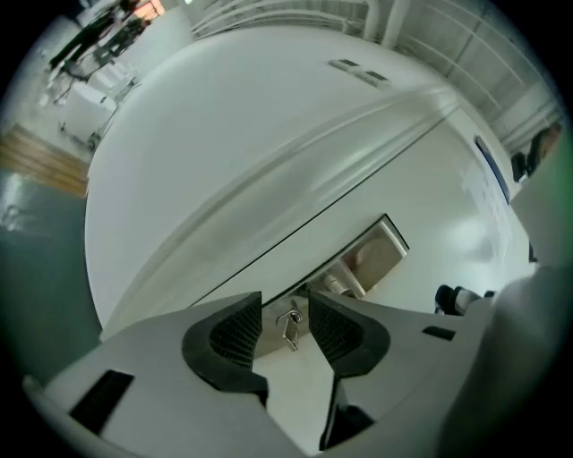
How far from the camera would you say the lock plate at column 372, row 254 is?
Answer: 16.6 cm
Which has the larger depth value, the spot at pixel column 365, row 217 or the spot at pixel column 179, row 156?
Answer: the spot at pixel column 179, row 156
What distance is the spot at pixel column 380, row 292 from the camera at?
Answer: 15.9 cm
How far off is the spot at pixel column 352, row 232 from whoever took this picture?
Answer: 17.6 cm
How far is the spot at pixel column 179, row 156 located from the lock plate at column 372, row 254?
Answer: 40.3 cm
